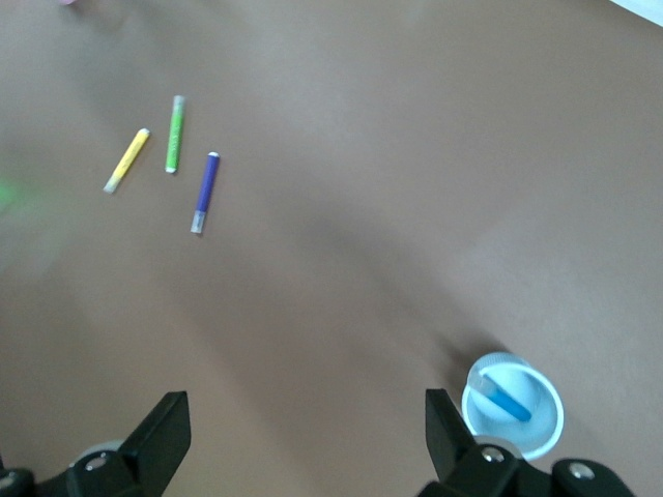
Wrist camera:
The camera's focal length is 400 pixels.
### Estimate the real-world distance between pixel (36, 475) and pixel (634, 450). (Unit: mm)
926 millimetres

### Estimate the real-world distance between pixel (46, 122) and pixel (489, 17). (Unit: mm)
847 millimetres

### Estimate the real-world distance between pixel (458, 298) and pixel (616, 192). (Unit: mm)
215 millimetres

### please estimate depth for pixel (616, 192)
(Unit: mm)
451 millimetres

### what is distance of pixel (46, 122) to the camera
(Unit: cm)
81.3 centimetres

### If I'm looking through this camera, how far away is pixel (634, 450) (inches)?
16.6 inches

